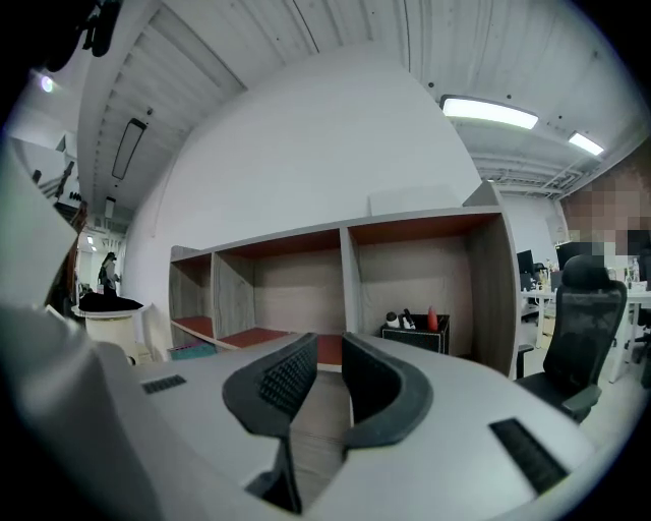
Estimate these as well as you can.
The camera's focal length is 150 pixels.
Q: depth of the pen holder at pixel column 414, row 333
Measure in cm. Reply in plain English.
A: The camera's distance to the pen holder at pixel column 414, row 333 comes out to 17.4 cm.
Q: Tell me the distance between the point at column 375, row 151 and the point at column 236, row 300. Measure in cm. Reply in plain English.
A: The point at column 236, row 300 lies at a distance from the point at column 375, row 151 of about 55.3 cm.
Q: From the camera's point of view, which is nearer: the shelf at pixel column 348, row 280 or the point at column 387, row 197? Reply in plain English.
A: Comparing the shelf at pixel column 348, row 280 with the point at column 387, row 197, the nearer to the camera is the shelf at pixel column 348, row 280.
